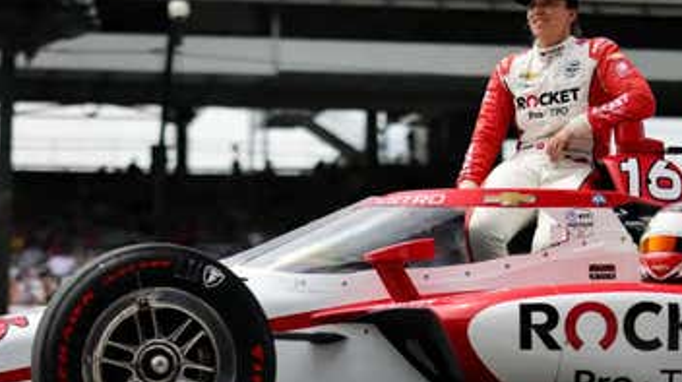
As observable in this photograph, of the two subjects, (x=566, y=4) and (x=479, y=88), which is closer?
(x=566, y=4)

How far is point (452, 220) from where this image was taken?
575cm

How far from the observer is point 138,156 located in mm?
28920

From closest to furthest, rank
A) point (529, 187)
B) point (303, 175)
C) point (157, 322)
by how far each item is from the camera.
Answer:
1. point (157, 322)
2. point (529, 187)
3. point (303, 175)

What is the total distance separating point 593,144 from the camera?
655 cm

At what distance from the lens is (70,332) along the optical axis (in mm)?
4903

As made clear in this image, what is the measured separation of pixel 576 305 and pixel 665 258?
1.52ft

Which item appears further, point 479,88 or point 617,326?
point 479,88

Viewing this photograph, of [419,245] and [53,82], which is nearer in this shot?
[419,245]

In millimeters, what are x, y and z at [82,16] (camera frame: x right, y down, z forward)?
(-3901, -2633, 23995)

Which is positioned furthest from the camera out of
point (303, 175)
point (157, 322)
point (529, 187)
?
point (303, 175)

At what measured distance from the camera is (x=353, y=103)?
1335 inches

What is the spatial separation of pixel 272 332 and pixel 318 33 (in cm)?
2620

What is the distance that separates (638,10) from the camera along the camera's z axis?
30.6 meters

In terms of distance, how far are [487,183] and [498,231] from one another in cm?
98

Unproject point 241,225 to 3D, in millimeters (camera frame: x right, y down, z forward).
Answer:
(-1686, 590, 27010)

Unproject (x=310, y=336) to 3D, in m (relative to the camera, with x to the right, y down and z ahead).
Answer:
(-0.10, 0.48, 5.33)

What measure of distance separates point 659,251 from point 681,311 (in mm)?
272

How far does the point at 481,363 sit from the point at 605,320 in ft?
1.54

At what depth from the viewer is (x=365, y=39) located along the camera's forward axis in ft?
102

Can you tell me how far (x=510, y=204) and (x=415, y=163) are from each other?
85.3 ft

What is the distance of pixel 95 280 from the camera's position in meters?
4.95

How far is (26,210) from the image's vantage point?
88.9ft
